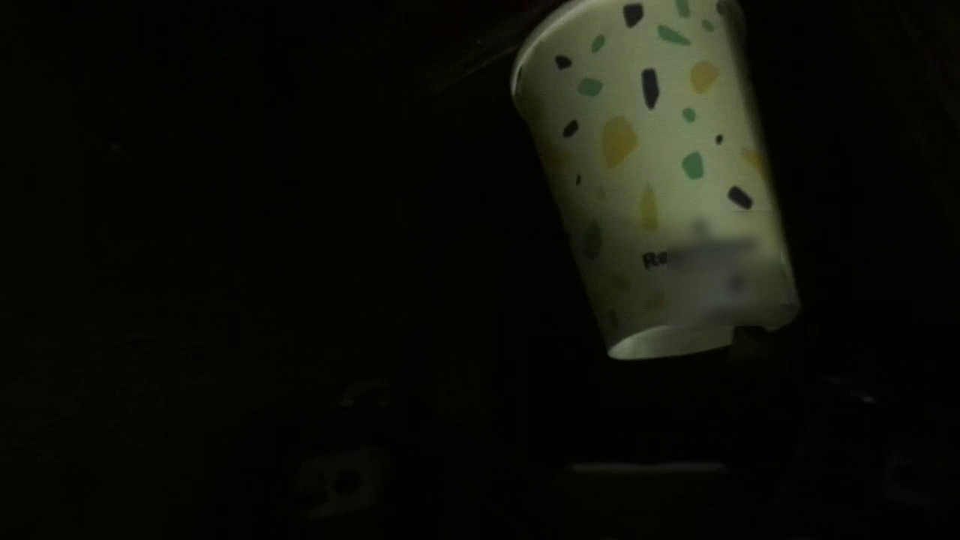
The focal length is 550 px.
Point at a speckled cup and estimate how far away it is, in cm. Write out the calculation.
Position in the image: (646, 172)
Opposite edges: (553, 193), (762, 150)
Span in the image = √((762 − 553)² + (193 − 150)²) = 213 px
Physical span ≈ 6.8 cm
Distance from the camera = focal length × physical span / span in the image = 550 × 6.8 / 213 = 17.6 cm
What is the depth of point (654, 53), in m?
0.18
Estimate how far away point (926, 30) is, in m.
0.14
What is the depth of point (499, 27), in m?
0.21
